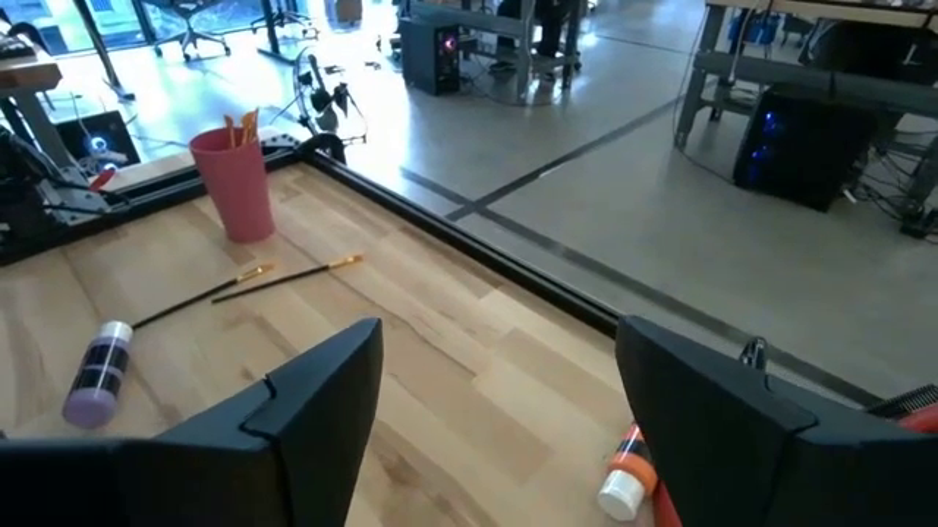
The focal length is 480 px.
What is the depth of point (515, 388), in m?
0.429
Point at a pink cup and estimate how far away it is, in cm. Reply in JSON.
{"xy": [232, 170], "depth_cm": 54.5}
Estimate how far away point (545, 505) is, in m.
0.345
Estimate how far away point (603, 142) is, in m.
2.906
